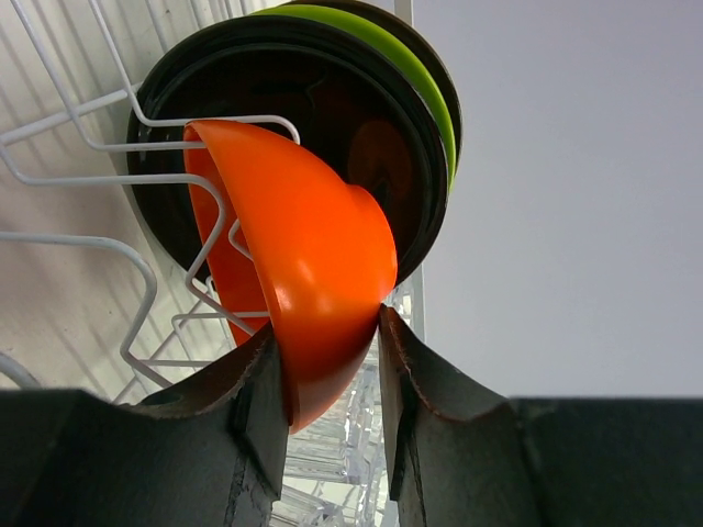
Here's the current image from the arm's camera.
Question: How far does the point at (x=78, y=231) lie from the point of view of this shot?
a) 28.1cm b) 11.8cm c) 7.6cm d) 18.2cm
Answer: d) 18.2cm

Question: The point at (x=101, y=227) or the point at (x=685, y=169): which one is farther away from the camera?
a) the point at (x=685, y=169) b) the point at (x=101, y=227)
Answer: a) the point at (x=685, y=169)

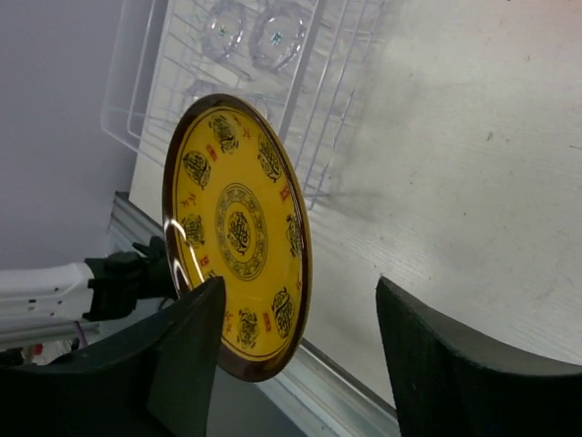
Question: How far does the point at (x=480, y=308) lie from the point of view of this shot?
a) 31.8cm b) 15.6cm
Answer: a) 31.8cm

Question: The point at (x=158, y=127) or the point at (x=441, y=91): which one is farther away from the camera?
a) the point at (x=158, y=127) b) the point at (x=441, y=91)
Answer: a) the point at (x=158, y=127)

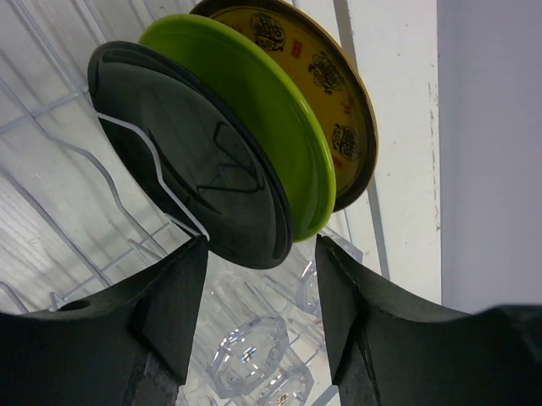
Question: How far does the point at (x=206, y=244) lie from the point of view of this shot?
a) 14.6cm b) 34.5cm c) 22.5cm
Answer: a) 14.6cm

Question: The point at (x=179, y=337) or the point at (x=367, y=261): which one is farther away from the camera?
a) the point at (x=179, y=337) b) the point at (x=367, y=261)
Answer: b) the point at (x=367, y=261)

